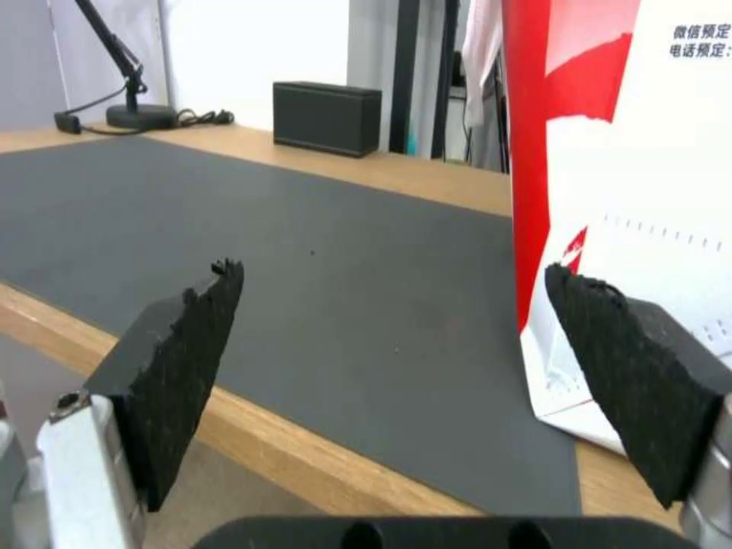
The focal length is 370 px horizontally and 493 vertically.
<question>Could you estimate how far pixel (235, 250) is from the camera? Use cm.</question>
<answer>40.8</answer>
<question>Find the distance between pixel (653, 346) and the camera. Use cm.</question>
<answer>8.7</answer>
<question>What's the distance from my viewpoint to pixel (221, 24)? Use cm.</question>
<answer>92.3</answer>
<question>Calculate the distance from pixel (614, 340) to pixel (456, 130). Use cm.</question>
<answer>194.5</answer>
<question>Note to self: check how much farther pixel (568, 88) is from the camera than pixel (614, 340). Use cm.</question>
<answer>10.6</answer>
<question>I want to know how far pixel (194, 329) is from the camera. Use cm.</question>
<answer>9.6</answer>
